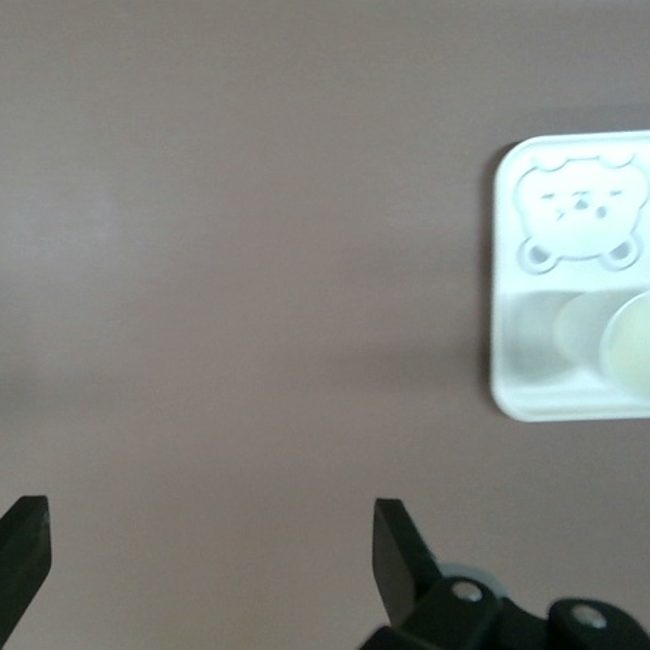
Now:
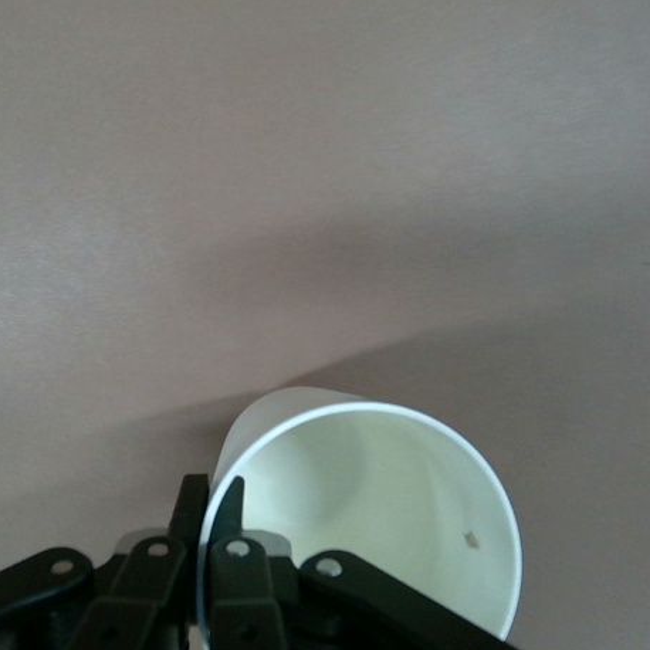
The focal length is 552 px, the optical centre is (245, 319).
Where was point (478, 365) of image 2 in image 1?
[279, 441]
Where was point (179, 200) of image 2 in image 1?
[156, 334]
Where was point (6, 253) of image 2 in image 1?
[74, 338]
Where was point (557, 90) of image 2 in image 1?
[343, 324]
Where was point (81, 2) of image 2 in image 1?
[132, 237]
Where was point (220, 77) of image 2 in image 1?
[187, 284]
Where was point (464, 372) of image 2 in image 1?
[271, 442]
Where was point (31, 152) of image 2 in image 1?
[95, 297]
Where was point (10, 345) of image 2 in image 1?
[66, 379]
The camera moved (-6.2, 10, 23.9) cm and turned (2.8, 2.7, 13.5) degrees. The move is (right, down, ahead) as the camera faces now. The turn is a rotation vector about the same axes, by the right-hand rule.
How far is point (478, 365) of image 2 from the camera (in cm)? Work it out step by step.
In image 1: (279, 441)
Lens distortion: small
Without the rotation = (279, 441) rotated by (-2.8, -2.7, -13.5) degrees = (284, 461)
Disparity in x = 284 - 478 = -194 px
Pixels from centre = 284 - 245 = 39 px
Depth = (focal length · move right - pixels from centre · move ahead) / disparity = (552 · (-6.2) - 39 · 23.9) / (-194) = (-3422.4 - 932.1) / (-194) = -4354.5 / (-194) = 22.4 cm
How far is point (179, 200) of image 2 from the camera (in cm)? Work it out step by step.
In image 1: (156, 334)
Lens distortion: small
Without the rotation = (156, 334) rotated by (-2.8, -2.7, -13.5) degrees = (138, 385)
Disparity in y = 385 - 200 = 185 px
Pixels from centre = 385 - 319 = 66 px
Depth = (focal length · move down - pixels from centre · move ahead) / disparity = (552 · 10 - 66 · 23.9) / 185 = (5520 - 1577.4) / 185 = 3942.6 / 185 = 21.3 cm
